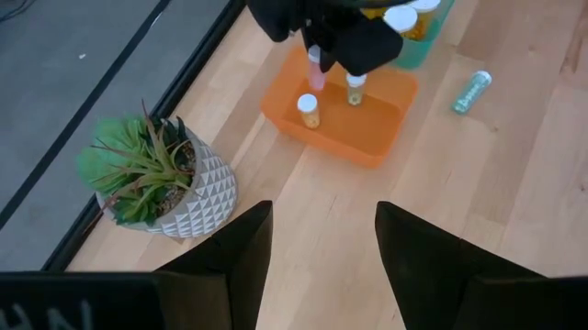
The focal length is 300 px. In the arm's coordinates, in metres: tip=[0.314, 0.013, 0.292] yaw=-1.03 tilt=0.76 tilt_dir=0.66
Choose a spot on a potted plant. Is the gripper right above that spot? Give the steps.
Potted plant: at (162, 181)
Spot straight below the gripper: (332, 273)
Gap right in the picture ≈ -0.168 m
Gap up in the picture ≈ 0.080 m
Picture right, in the arm's axes = (cos(yaw), sin(yaw)) = (cos(-1.03), sin(-1.03)) = (0.515, -0.857)
Picture up, in the arm's axes = (-sin(yaw), cos(yaw)) = (0.857, 0.515)
Move = gap right * picture right + gap up * picture up = -0.168 * (0.515, -0.857) + 0.080 * (0.857, 0.515) = (-0.018, 0.185) m
Goal = tip + move = (0.314, 0.013) + (-0.018, 0.185) = (0.296, 0.198) m
Distance to move = sqrt((-0.018)^2 + 0.185^2) = 0.186 m
Lined up (within 0.02 m)? 0.186 >= 0.02, so no
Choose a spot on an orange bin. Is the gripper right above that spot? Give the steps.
Orange bin: at (356, 133)
Spot straight below the gripper: (332, 273)
Gap right in the picture ≈ 0.044 m
Gap up in the picture ≈ 0.198 m
Picture right, in the arm's axes = (cos(yaw), sin(yaw)) = (cos(-1.03), sin(-1.03)) = (0.515, -0.857)
Picture up, in the arm's axes = (-sin(yaw), cos(yaw)) = (0.857, 0.515)
Move = gap right * picture right + gap up * picture up = 0.044 * (0.515, -0.857) + 0.198 * (0.857, 0.515) = (0.192, 0.064) m
Goal = tip + move = (0.314, 0.013) + (0.192, 0.064) = (0.506, 0.077) m
Distance to move = sqrt(0.192^2 + 0.064^2) = 0.202 m
Lined up (within 0.02 m)? 0.202 >= 0.02, so no
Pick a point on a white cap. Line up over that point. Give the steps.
White cap: at (401, 16)
Spot straight below the gripper: (332, 273)
Gap right in the picture ≈ 0.115 m
Gap up in the picture ≈ 0.338 m
Picture right, in the arm's axes = (cos(yaw), sin(yaw)) = (cos(-1.03), sin(-1.03)) = (0.515, -0.857)
Picture up, in the arm's axes = (-sin(yaw), cos(yaw)) = (0.857, 0.515)
Move = gap right * picture right + gap up * picture up = 0.115 * (0.515, -0.857) + 0.338 * (0.857, 0.515) = (0.349, 0.076) m
Goal = tip + move = (0.314, 0.013) + (0.349, 0.076) = (0.663, 0.089) m
Distance to move = sqrt(0.349^2 + 0.076^2) = 0.357 m
Lined up before moving (within 0.02 m)? 0.357 >= 0.02, so no
